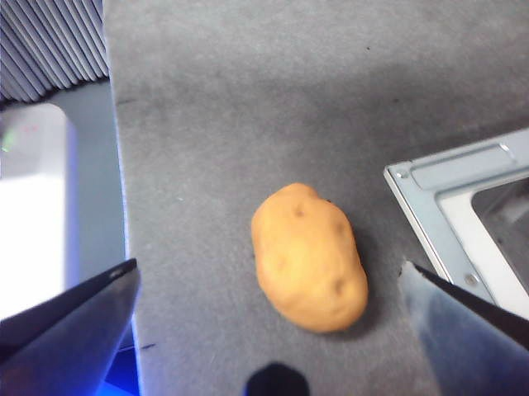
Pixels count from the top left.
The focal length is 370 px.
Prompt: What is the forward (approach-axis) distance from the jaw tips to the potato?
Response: around 59 millimeters

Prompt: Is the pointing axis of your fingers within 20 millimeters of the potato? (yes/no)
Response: no

